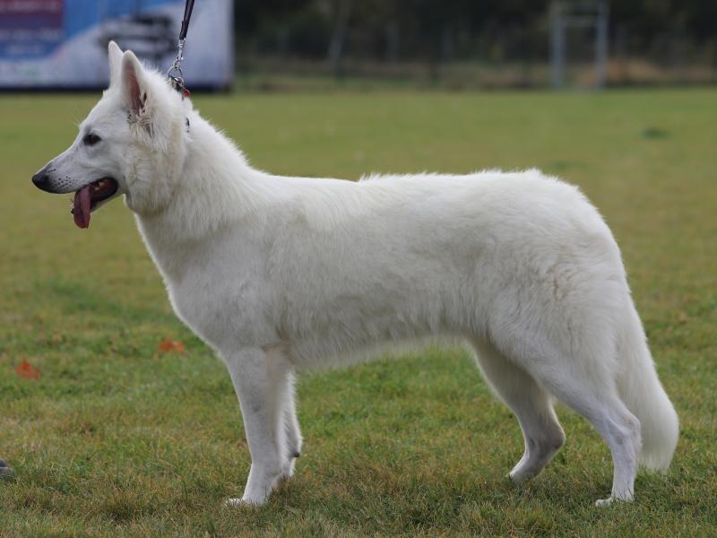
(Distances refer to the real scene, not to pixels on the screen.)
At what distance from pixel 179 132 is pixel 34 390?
2.49 m

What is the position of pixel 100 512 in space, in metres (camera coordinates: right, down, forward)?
(-1.15, 1.08, 4.04)

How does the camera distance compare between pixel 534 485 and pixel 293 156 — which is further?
pixel 293 156

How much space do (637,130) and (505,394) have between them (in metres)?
18.2

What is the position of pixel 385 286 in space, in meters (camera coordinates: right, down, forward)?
(0.12, 0.08, 4.03)

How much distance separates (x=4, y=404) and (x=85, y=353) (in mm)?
974

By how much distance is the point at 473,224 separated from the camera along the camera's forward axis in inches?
156

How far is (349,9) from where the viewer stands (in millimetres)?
55000

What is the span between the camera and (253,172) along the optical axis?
4371 mm

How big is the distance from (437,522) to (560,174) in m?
11.2

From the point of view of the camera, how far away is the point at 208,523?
387 centimetres

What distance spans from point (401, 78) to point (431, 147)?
90.9 feet

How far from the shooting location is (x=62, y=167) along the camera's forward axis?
4012mm

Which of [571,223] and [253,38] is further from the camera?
[253,38]

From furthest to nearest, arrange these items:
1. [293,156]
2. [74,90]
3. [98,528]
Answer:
[74,90], [293,156], [98,528]

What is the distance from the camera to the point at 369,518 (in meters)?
3.96

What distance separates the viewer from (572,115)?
25312 millimetres

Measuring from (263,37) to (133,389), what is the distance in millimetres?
44612

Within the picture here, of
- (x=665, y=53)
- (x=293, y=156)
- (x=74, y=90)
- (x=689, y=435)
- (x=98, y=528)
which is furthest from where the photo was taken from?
(x=665, y=53)

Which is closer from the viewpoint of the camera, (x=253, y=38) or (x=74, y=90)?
(x=74, y=90)

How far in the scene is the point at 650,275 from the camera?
326 inches

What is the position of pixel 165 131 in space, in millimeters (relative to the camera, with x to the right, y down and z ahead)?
(-844, -601, 3973)

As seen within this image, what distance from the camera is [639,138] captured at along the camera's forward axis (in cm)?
1967
